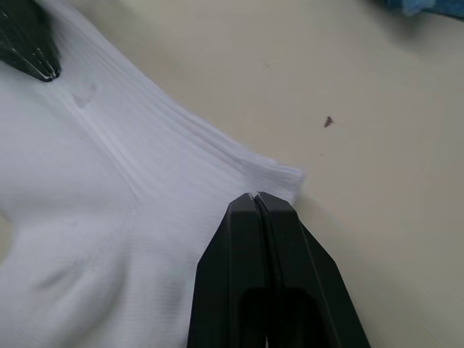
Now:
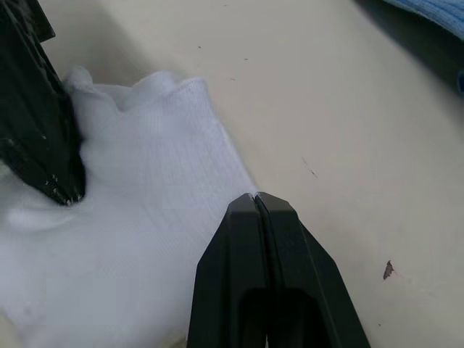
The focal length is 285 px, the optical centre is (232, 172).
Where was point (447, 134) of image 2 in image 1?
[375, 30]
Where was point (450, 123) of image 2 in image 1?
[378, 23]
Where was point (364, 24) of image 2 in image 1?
out of view
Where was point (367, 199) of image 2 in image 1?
[310, 74]
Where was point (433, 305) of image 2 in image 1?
[363, 136]
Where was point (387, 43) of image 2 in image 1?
out of view
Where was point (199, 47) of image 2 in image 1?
out of view
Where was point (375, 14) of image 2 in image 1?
out of view
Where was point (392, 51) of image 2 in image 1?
out of view
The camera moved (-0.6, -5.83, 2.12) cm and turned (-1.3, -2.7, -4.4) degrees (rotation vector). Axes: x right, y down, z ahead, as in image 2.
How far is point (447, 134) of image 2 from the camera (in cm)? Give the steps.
In image 1: (375, 30)
Lens distortion: small
With the camera's turn undone = (375, 30) rotated by (1.3, 2.7, 4.4) degrees = (405, 30)
Shift in y = 30 − 134 = -104 px
Pixels from centre = 30 − 172 = -142 px
Depth = (focal length × move down − pixels from centre × move ahead) ÷ shift = (285 × (-5.83) − (-142) × 2.12) ÷ (-104) = (-1661.55 − (-301.04)) ÷ (-104) = -1360.51 ÷ (-104) = 13.1 cm
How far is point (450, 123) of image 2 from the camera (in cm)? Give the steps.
In image 1: (378, 23)
Lens distortion: small
With the camera's turn undone = (378, 23) rotated by (1.3, 2.7, 4.4) degrees = (409, 23)
Shift in y = 23 − 123 = -100 px
Pixels from centre = 23 − 172 = -149 px
Depth = (focal length × move down − pixels from centre × move ahead) ÷ shift = (285 × (-5.83) − (-149) × 2.12) ÷ (-100) = (-1661.55 − (-315.88)) ÷ (-100) = -1345.67 ÷ (-100) = 13.5 cm
